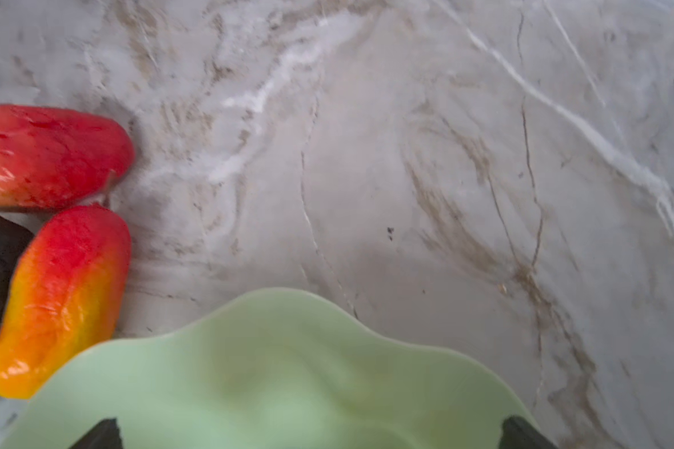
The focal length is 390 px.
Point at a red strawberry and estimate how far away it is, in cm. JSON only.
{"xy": [32, 157], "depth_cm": 17.9}
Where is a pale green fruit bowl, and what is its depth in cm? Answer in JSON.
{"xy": [272, 407], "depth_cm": 16.2}
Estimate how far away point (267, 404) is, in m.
0.161
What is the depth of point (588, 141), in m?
0.230
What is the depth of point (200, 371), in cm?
14.1
